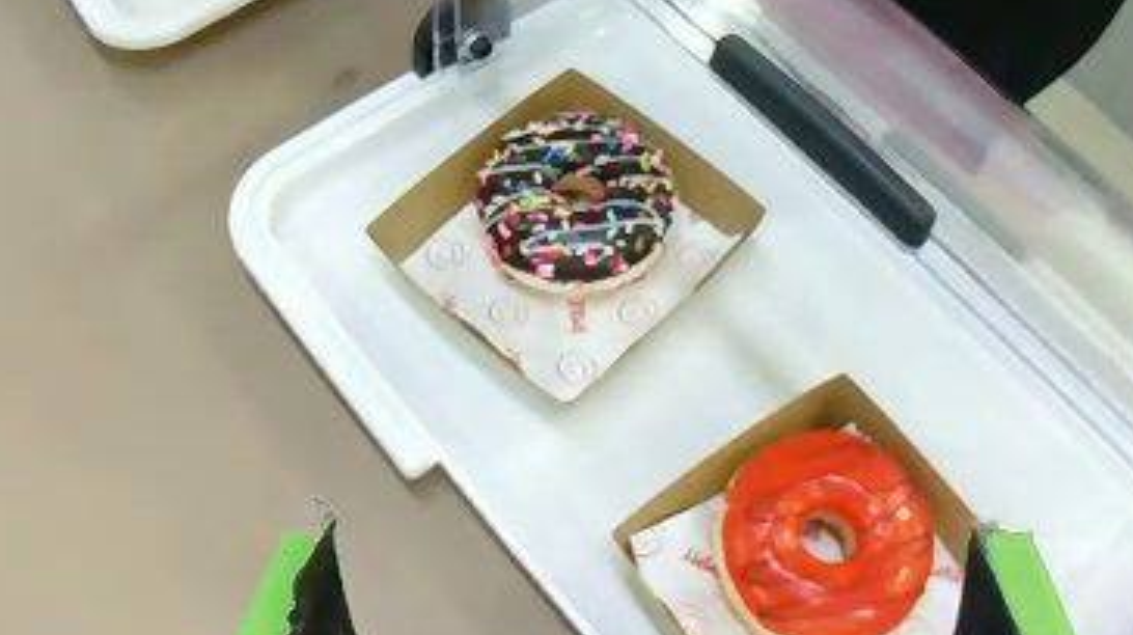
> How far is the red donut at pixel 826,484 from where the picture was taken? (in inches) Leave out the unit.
17.8
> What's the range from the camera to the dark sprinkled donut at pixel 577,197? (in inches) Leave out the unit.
20.4
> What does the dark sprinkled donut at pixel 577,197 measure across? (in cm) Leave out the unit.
9.1
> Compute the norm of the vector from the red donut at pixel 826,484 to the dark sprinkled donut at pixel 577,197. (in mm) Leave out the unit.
173
